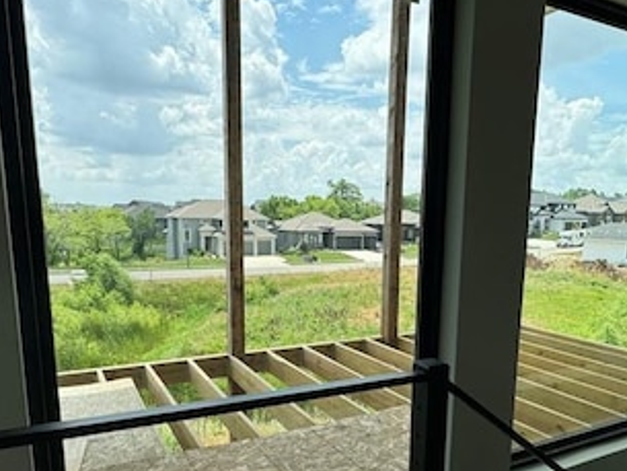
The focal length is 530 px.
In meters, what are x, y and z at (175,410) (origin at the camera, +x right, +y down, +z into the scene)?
(-0.30, 0.39, 1.15)

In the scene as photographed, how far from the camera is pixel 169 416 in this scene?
1.13 m

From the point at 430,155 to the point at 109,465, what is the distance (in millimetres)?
1521

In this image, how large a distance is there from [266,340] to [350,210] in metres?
0.65

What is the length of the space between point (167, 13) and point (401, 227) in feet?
3.42

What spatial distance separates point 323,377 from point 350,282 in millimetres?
587

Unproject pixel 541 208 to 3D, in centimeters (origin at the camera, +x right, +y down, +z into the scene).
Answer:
(100, -10, 224)

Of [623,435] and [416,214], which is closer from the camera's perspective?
[416,214]

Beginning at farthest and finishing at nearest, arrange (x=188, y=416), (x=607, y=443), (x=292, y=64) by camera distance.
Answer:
(x=607, y=443) > (x=292, y=64) > (x=188, y=416)

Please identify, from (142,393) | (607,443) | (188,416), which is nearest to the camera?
(188,416)

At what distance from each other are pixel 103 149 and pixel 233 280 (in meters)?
0.63

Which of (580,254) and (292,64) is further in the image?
(580,254)

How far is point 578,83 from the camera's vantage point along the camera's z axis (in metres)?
2.34

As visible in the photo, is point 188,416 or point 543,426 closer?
point 188,416

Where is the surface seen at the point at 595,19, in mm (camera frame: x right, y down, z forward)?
(1197, -885, 2277)

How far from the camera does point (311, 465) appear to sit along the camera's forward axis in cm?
196

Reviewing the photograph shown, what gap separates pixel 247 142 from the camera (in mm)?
1989

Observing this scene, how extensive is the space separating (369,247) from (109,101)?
3.51 ft

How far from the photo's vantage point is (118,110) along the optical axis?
1.64m

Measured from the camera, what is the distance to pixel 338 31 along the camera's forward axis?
2.12m

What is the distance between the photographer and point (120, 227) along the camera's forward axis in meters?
1.60

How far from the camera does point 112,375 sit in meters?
1.61

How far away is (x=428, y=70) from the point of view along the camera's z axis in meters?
1.92
